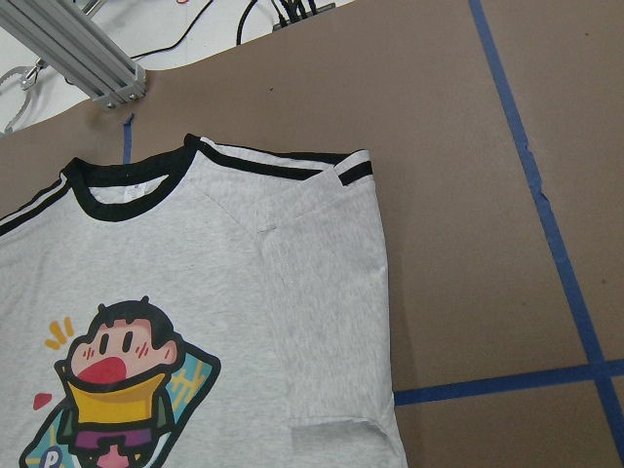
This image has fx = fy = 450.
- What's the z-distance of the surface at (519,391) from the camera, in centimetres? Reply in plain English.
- Seen from the camera, the surface at (519,391) lies at a depth of 30.9 cm.
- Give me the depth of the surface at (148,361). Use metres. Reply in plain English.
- Looking through the camera, the surface at (148,361) is about 0.415 m away.
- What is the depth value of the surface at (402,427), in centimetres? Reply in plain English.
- The distance between the lens and the surface at (402,427) is 32.6 cm.
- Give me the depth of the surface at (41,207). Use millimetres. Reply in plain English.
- Looking through the camera, the surface at (41,207) is about 537 mm away.
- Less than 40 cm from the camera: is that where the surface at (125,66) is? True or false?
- false
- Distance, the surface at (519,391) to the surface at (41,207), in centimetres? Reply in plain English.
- Going straight from the surface at (519,391) to the surface at (41,207) covers 53.6 cm.
